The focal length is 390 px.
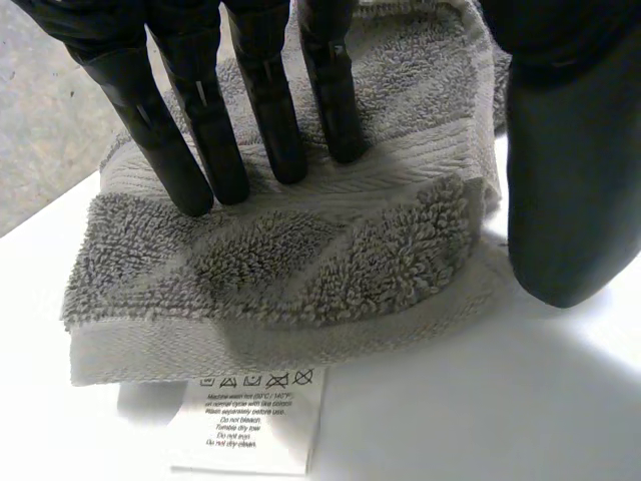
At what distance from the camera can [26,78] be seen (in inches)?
20.28

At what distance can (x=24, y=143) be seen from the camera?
53.7 centimetres

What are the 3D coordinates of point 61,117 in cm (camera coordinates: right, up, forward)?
(-36.5, 17.7, 54.7)

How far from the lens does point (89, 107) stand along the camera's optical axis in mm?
558

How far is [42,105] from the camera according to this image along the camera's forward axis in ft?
1.748

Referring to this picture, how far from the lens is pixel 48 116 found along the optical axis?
0.540 metres

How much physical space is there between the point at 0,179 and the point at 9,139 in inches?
2.27

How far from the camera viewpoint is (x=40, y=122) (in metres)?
0.538

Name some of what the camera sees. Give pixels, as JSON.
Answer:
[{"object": "white care label", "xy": [250, 421]}]

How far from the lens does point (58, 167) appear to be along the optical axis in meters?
0.565

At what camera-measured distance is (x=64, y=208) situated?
0.484 metres

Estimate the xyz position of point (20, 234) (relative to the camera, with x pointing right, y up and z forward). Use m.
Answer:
(-0.381, 0.011, 0.493)
